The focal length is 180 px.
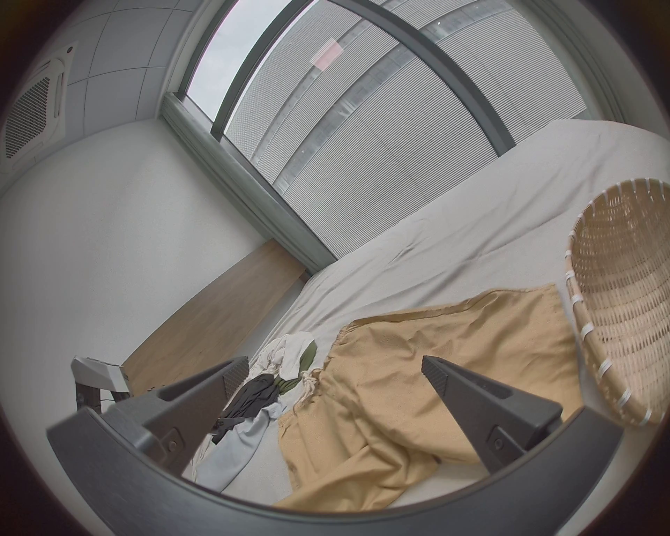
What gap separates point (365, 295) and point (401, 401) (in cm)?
38.5

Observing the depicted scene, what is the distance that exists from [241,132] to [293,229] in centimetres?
99.3

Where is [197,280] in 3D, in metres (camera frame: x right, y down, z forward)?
(-0.860, 0.076, 0.968)

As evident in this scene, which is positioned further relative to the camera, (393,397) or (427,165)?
(427,165)

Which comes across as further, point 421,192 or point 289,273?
point 289,273

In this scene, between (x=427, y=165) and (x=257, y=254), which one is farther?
(x=257, y=254)

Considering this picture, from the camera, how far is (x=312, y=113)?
97.1cm

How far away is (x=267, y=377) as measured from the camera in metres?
0.512

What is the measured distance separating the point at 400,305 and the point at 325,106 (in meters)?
1.259

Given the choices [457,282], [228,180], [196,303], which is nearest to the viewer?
[457,282]

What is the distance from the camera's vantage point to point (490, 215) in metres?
0.376

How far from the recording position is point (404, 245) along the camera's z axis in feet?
2.192

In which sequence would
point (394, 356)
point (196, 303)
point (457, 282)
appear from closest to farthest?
point (394, 356) < point (457, 282) < point (196, 303)

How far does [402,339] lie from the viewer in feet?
0.961

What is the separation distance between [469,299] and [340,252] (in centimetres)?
115.5

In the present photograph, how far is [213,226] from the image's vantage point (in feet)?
3.933

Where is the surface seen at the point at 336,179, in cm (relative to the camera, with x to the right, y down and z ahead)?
(1.2, -60.1, 114.6)

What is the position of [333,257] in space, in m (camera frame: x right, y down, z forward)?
(-0.008, -0.086, 1.411)

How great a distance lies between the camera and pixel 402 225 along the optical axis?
2.895ft

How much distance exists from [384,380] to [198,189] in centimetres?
176.3

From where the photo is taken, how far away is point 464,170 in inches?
31.91

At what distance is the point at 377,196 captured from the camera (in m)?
1.091

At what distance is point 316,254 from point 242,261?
55.1cm
